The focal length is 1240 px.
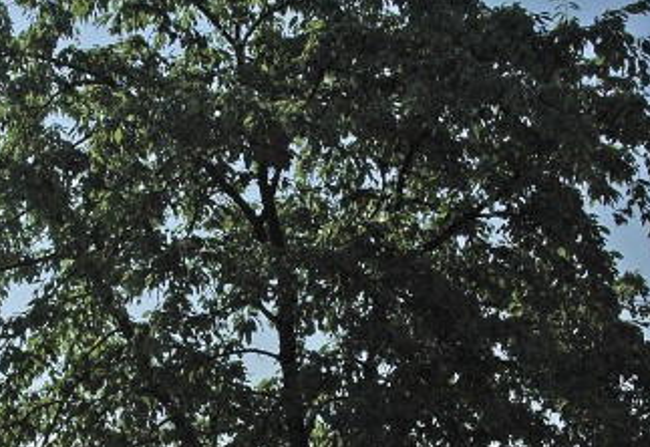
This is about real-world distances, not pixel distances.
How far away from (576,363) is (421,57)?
4.61 meters

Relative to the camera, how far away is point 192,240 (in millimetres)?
16759

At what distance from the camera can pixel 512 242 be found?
18.2 m

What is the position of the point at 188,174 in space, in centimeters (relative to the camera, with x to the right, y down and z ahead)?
(-190, -68, 1715)

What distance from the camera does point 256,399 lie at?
56.6ft

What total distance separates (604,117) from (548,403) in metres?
3.97

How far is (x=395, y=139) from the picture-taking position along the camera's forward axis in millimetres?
16916

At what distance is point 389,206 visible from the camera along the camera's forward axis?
61.9ft

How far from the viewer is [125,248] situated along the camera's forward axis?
52.5 feet

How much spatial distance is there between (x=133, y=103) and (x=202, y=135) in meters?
1.13

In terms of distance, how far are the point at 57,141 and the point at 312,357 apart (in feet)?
14.8

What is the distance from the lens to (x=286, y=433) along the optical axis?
17424 millimetres

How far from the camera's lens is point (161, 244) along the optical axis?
1613cm

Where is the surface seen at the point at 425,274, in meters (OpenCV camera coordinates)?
(1.32, 0.69, 16.60)

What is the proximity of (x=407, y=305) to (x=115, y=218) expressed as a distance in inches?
157

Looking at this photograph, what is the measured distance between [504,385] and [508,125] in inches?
135

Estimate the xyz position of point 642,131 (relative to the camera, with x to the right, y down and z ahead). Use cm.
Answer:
(435, -124, 1771)

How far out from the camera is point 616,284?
63.9 feet
